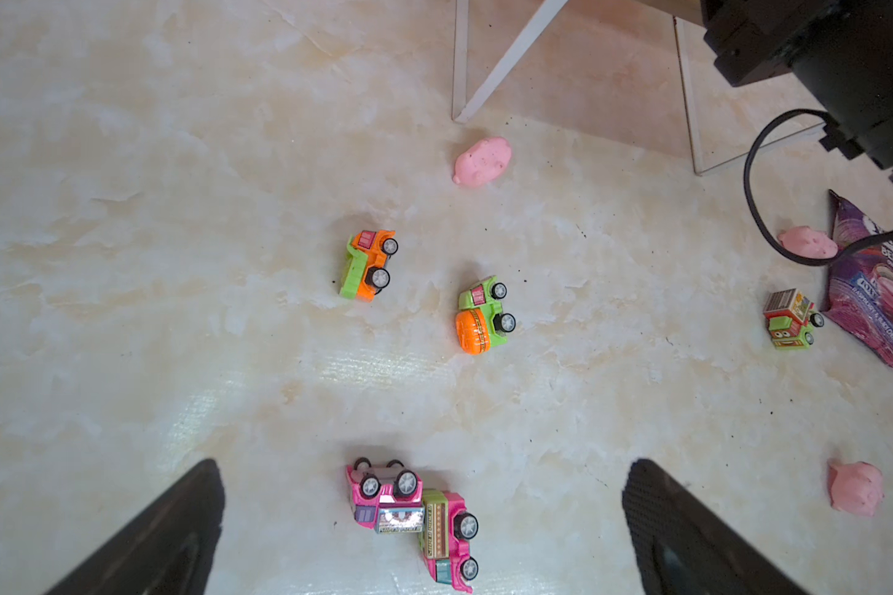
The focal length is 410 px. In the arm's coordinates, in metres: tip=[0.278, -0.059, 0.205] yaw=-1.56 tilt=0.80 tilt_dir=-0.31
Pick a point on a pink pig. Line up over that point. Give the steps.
Pink pig: pixel (482, 164)
Where the gripper would land: (331, 409)
Gap right in the picture ≈ 0.106 m
Gap up in the picture ≈ 0.170 m
Picture right, in the arm's axes = (cos(yaw), sin(yaw)) = (cos(-1.56), sin(-1.56)) = (0.011, -1.000)
Picture up, in the arm's axes = (-sin(yaw), cos(yaw)) = (1.000, 0.011)
Move = gap right × picture right + gap up × picture up = 0.106 × (0.011, -1.000) + 0.170 × (1.000, 0.011) = (0.171, -0.104) m
Goal = tip + move = (0.278, -0.059) + (0.171, -0.104) = (0.449, -0.163) m
Distance to move = √(0.171² + (-0.104)²) = 0.200 m
Already lined up (within 0.02 m)? 0.200 ≥ 0.02, so no
